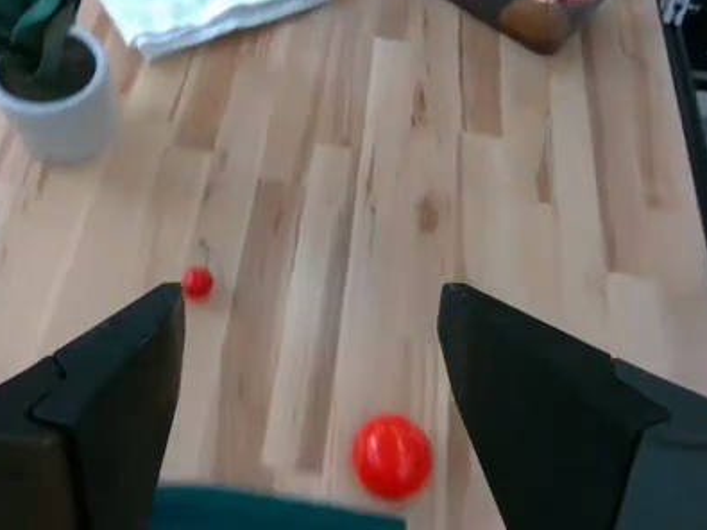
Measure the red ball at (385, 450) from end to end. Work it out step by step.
Actual span ≈ 5.2 cm
Endpoints: (362, 427), (421, 486)
Span in pixels = √((421 − 362)² + (486 − 427)²) = 83 px
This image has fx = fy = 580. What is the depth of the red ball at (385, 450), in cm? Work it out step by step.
Distance = focal length × actual span ÷ span in pixels = 580 × 5.2 ÷ 83 = 36.3 cm
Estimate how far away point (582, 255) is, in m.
0.51
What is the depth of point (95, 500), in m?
0.06
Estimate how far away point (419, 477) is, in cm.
38.0
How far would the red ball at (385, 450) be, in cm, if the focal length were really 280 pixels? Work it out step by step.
Distance = focal length × actual span ÷ span in pixels = 280 × 5.2 ÷ 83 = 17.5 cm
